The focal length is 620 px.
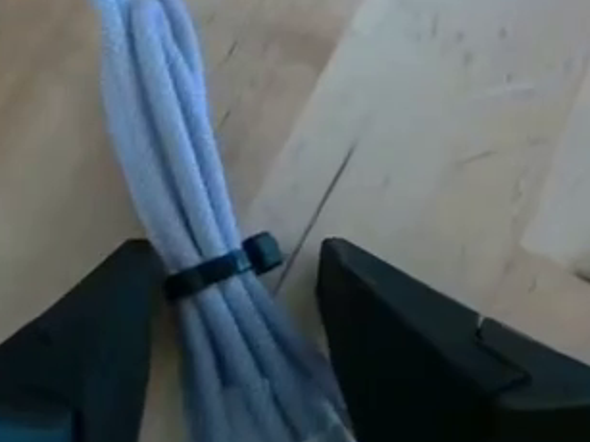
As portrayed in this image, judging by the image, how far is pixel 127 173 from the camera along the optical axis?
91 mm

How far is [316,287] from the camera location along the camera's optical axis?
97mm

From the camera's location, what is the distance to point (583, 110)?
11.3 centimetres

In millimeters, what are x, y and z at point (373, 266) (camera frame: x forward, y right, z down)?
(91, 10, 6)

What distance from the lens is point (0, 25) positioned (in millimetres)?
96

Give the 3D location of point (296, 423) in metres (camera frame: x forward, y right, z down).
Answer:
(0.093, 0.000, 0.029)

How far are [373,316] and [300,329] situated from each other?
0.016 meters

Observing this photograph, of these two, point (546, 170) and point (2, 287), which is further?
point (546, 170)

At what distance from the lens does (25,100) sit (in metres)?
0.094

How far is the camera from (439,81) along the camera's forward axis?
107 millimetres

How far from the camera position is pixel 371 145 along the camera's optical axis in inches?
4.01

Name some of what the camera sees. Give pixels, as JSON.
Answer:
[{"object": "tied cable", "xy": [185, 237]}]

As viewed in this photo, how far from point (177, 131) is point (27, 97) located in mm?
26

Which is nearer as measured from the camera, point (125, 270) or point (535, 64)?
point (125, 270)

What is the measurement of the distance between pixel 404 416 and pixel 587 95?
6.6 centimetres

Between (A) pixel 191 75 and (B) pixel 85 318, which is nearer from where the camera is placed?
(B) pixel 85 318

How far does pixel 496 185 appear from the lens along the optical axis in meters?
0.105

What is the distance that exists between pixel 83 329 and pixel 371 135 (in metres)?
0.055
